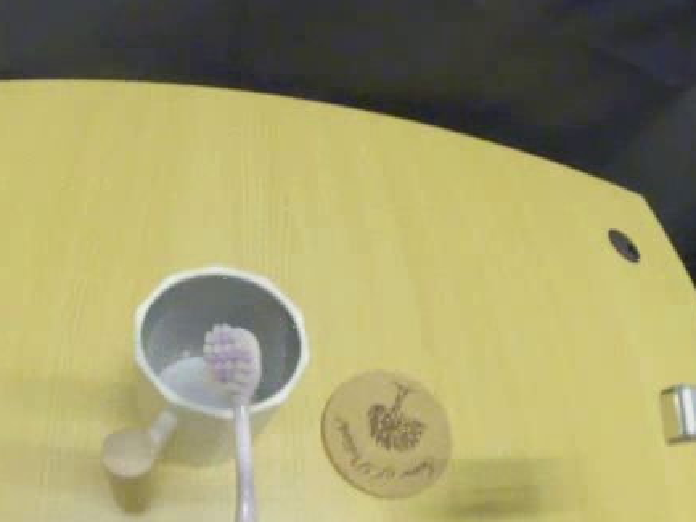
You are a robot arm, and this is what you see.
[INFO] camera depth of the cup seen at [177, 330]: 28.5 cm
[INFO] the spot at pixel [465, 273] z distance from camera: 49.2 cm
[INFO] 3D distance between the cup seen at [177, 330] and the spot at pixel [548, 428]: 32.2 cm
[INFO] range delta the spot at pixel [401, 105] minus the spot at pixel [71, 66]: 13.0 cm
[INFO] the spot at pixel [200, 119] range from camera: 54.2 cm
[INFO] the spot at pixel [401, 105] to the spot at pixel [528, 371] dist: 45.5 cm
[INFO] camera-to-spot at pixel [528, 371] distance: 43.4 cm
[INFO] depth reading for the spot at pixel [648, 373]: 49.3 cm
